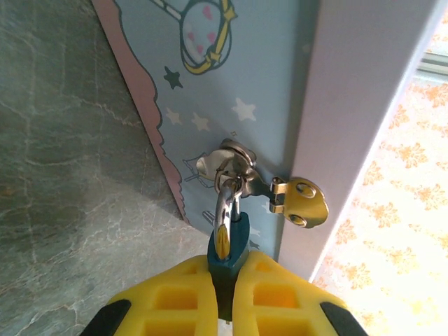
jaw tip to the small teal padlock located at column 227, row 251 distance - 2 cm
